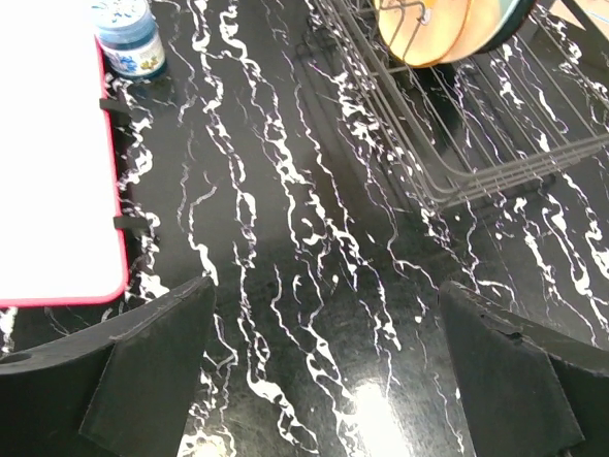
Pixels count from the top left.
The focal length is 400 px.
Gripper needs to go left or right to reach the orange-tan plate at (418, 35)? right
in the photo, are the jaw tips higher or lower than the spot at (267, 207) lower
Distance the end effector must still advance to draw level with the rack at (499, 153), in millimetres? approximately 316 mm
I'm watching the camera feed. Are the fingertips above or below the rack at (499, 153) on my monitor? below
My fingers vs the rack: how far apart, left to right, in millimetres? 203 mm to the right
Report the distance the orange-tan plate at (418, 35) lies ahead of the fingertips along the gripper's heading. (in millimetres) approximately 413 mm
